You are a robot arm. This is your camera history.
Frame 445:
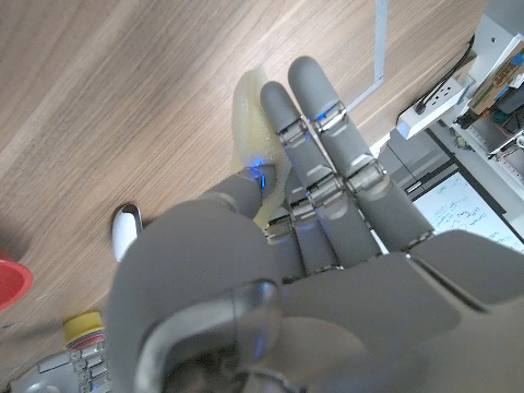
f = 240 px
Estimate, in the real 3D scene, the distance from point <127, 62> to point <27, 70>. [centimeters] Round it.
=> 7
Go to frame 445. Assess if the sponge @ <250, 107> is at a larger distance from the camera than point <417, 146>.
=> No.
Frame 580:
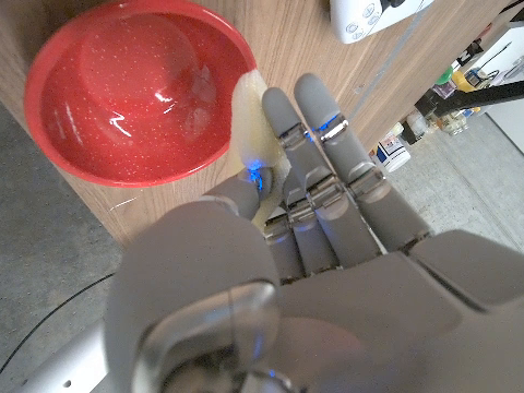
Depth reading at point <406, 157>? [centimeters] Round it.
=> 102
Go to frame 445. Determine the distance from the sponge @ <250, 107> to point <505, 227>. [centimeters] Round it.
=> 232
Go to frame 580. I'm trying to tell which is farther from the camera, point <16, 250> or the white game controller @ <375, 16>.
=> point <16, 250>
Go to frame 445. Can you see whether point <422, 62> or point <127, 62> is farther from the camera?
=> point <422, 62>
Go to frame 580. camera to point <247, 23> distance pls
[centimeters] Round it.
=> 22
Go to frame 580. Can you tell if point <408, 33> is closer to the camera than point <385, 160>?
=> Yes.
